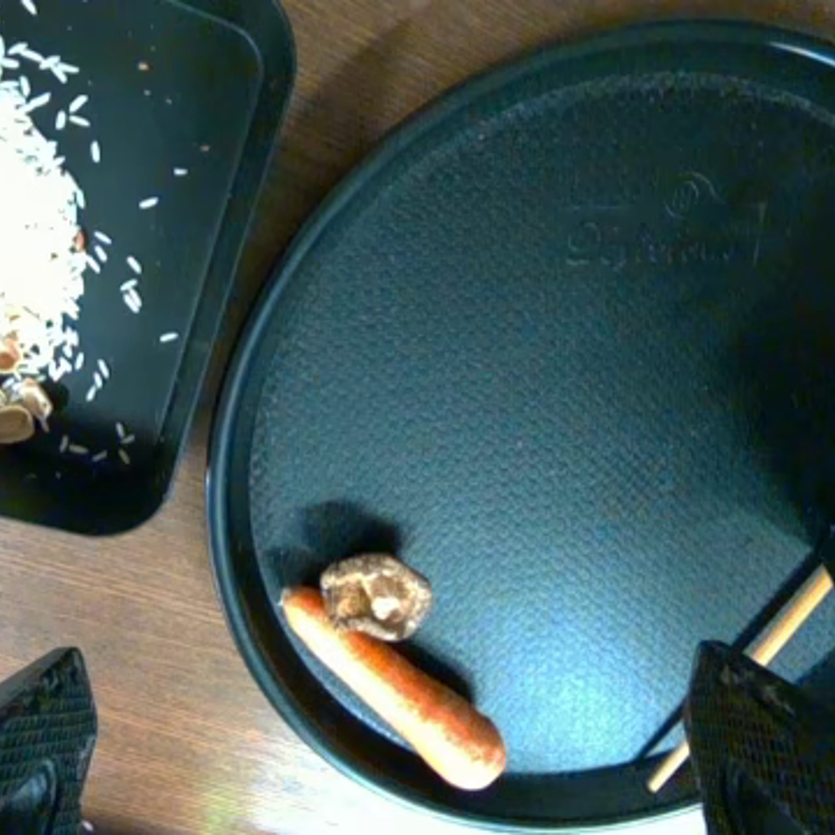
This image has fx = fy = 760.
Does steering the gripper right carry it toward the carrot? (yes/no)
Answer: yes
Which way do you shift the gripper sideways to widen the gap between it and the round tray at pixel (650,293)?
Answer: left
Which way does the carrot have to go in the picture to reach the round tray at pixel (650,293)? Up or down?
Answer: up
